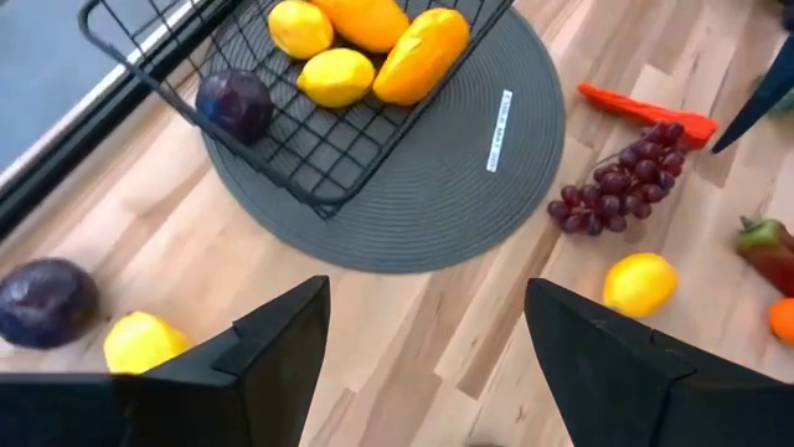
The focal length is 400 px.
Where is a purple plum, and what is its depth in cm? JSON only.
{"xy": [233, 104], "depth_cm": 32.9}
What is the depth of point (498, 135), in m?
0.413
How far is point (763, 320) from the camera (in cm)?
39.1
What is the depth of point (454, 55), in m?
0.379
